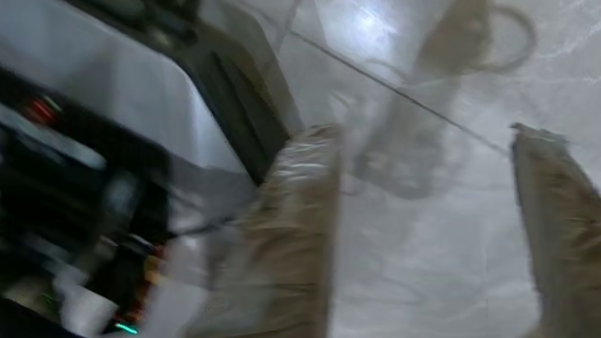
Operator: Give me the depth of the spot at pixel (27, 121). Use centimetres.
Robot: 58.2 cm from the camera.
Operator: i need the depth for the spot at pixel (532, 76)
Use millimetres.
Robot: The spot at pixel (532, 76) sits about 575 mm away.
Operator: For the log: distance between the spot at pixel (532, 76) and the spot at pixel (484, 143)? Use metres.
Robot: They're about 0.105 m apart.
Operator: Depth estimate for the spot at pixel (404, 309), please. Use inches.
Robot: 32.3 in or so.
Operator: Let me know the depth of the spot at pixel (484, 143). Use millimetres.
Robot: I'd estimate 641 mm.
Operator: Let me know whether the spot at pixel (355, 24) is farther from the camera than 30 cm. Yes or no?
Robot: yes
